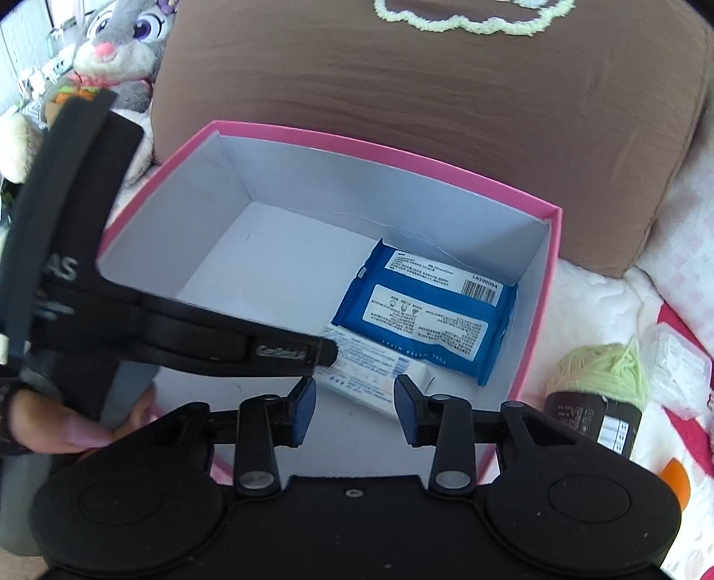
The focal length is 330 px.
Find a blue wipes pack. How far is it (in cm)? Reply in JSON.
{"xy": [445, 315], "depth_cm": 23.3}
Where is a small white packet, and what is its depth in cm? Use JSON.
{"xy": [365, 369], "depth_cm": 22.8}
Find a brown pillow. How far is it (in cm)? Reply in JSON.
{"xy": [581, 113], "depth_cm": 15.5}
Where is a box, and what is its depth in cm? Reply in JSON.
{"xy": [259, 222], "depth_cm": 32.3}
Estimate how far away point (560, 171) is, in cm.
19.5
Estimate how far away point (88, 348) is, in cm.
7.7
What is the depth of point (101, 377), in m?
0.094
